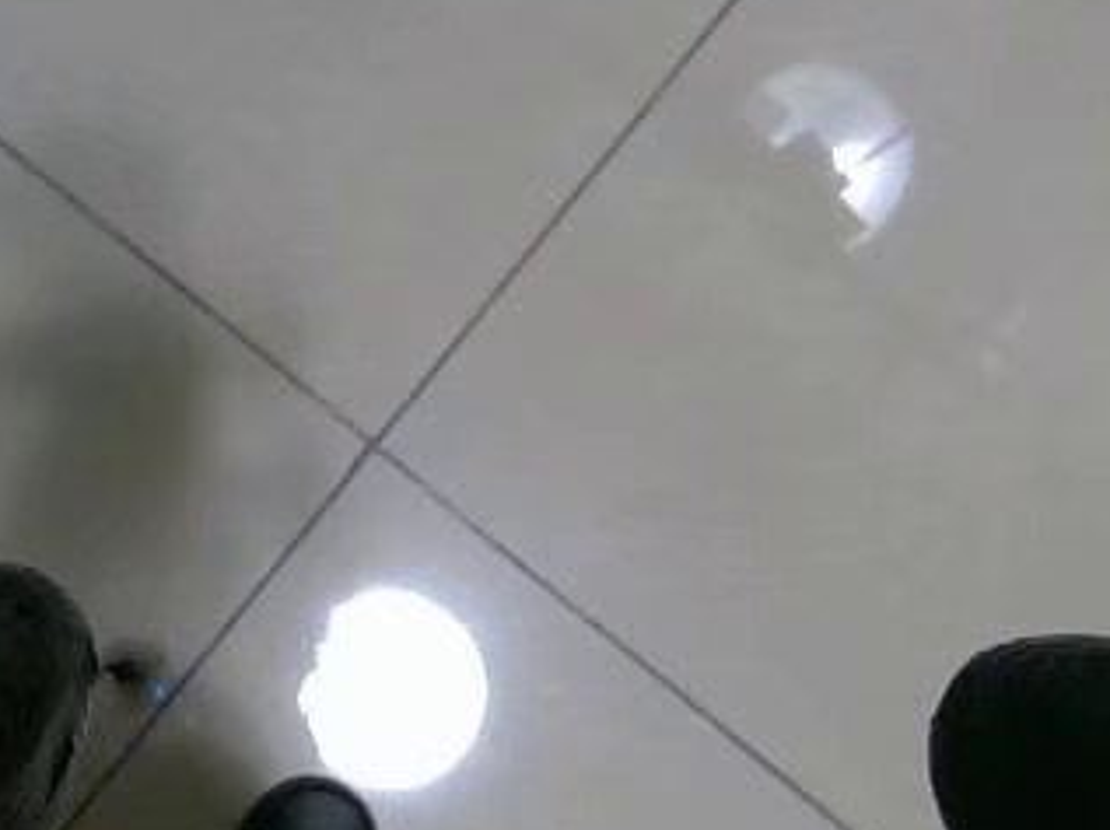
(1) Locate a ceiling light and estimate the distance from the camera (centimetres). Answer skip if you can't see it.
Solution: (x=397, y=688), 66.2 cm
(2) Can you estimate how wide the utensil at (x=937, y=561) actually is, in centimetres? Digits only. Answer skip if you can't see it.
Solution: skip
